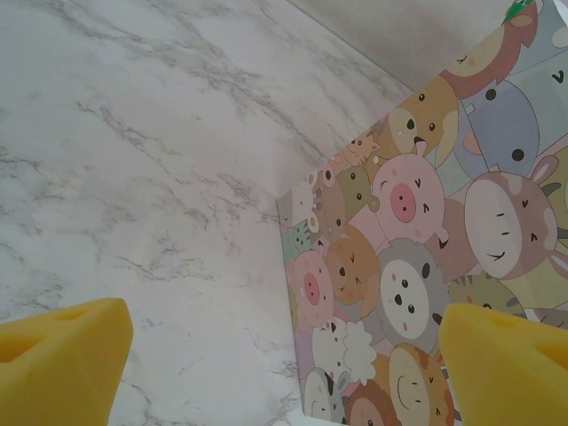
Operator: How far are you from the paper bag seen at [418, 267]? Measure from the fingertips. Use millimetres. No need to be exact. Tell me briefly.
Robot: Close to 152 mm.
